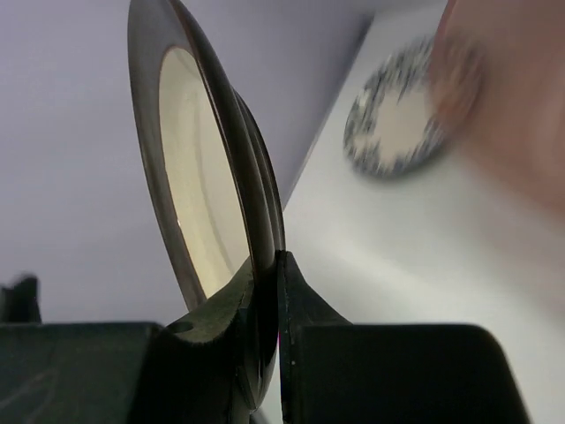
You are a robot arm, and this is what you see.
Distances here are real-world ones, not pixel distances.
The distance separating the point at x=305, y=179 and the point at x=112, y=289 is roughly 40.3 cm.
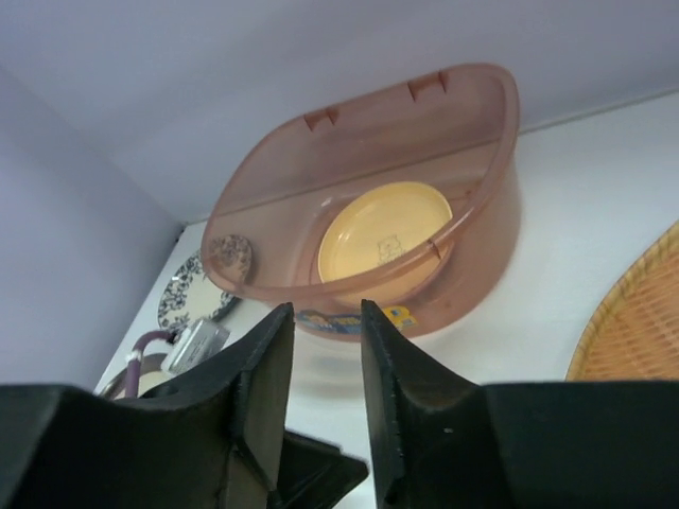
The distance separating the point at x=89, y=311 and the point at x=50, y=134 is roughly 35.8 cm.
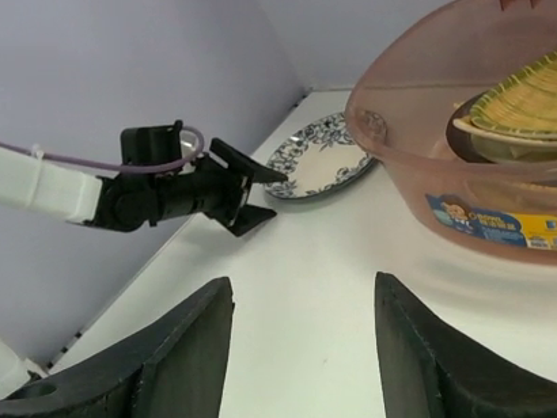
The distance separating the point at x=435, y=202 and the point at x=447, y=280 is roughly 9.2 cm.
